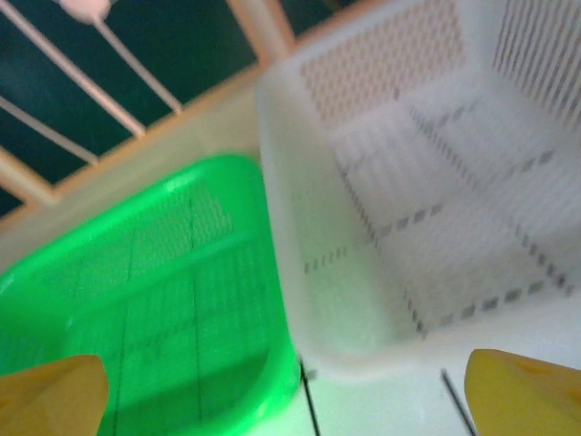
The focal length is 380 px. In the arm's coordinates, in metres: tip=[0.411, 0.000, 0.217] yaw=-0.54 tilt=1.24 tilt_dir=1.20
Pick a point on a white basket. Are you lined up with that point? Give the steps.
White basket: at (428, 191)
Where the gripper would land if lowered vertically: below the image
Error right in the image: about 0.061 m
Error up in the image: about 0.219 m
Image right, in the arm's axes = (cos(yaw), sin(yaw)) = (cos(-0.54), sin(-0.54)) = (0.858, -0.514)
Image up, in the arm's axes = (-sin(yaw), cos(yaw)) = (0.514, 0.858)
Move = error right * image right + error up * image up = 0.061 * (0.858, -0.514) + 0.219 * (0.514, 0.858) = (0.165, 0.157) m
Target = tip + move = (0.411, 0.000) + (0.165, 0.157) = (0.576, 0.157) m
Distance to move = sqrt(0.165^2 + 0.157^2) = 0.228 m
Lined up (within 0.02 m)? 0.228 >= 0.02, so no
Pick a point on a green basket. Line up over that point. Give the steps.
Green basket: at (141, 306)
Where the gripper would land if lowered vertically: below the image
Error right in the image: about -0.268 m
Error up in the image: about 0.193 m
Image right, in the arm's axes = (cos(yaw), sin(yaw)) = (cos(-0.54), sin(-0.54)) = (0.858, -0.514)
Image up, in the arm's axes = (-sin(yaw), cos(yaw)) = (0.514, 0.858)
Move = error right * image right + error up * image up = -0.268 * (0.858, -0.514) + 0.193 * (0.514, 0.858) = (-0.131, 0.303) m
Target = tip + move = (0.411, 0.000) + (-0.131, 0.303) = (0.280, 0.303) m
Distance to move = sqrt((-0.131)^2 + 0.303^2) = 0.330 m
Lined up to begin with (within 0.02 m)? 0.330 >= 0.02, so no
